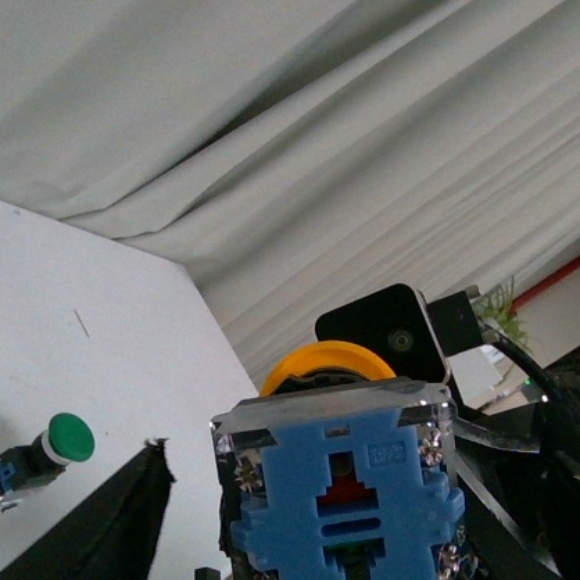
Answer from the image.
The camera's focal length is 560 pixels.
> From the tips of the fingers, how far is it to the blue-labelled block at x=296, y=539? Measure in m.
Something like 0.023 m.
